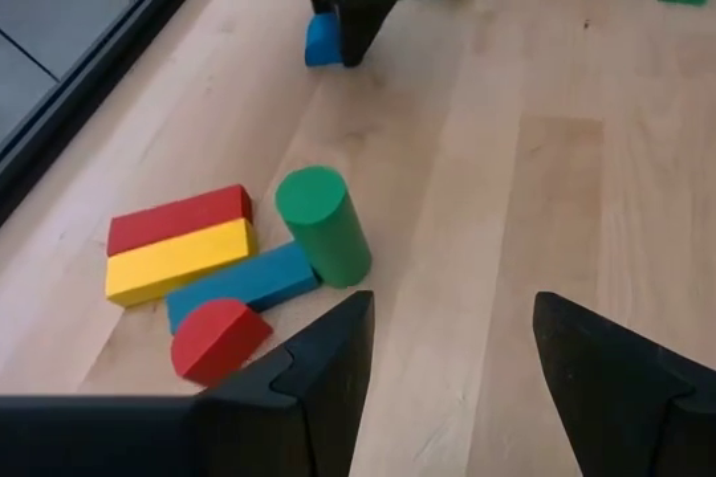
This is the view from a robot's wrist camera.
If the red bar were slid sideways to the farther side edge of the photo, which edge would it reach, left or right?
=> right
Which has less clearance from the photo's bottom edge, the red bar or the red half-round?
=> the red half-round
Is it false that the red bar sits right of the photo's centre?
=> yes
